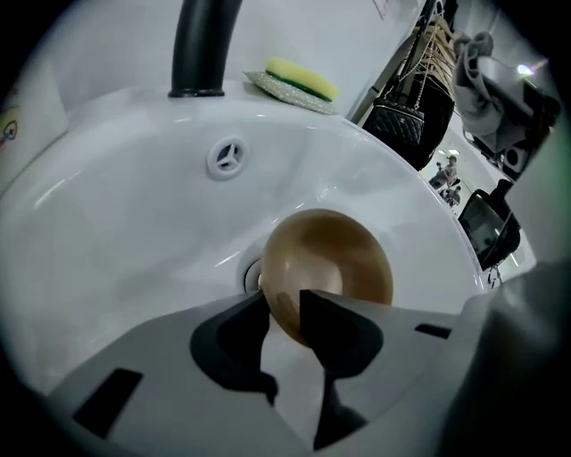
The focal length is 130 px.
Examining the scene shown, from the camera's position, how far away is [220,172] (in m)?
0.080

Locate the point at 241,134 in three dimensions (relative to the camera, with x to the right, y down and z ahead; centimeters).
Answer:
(-2.7, -5.9, 7.4)

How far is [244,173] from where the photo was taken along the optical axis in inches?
3.78

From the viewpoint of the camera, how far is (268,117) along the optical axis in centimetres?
7.9

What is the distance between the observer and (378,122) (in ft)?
1.063

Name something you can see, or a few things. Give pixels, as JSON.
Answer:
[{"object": "drain", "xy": [253, 274]}, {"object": "bowl", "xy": [335, 260]}]

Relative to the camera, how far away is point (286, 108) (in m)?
0.100

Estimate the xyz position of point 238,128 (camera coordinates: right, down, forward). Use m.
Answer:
(-0.028, -0.061, 0.070)

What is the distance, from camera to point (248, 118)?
0.228 feet

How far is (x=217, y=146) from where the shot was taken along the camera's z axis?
6.8 cm

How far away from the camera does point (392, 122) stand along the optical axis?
303 millimetres
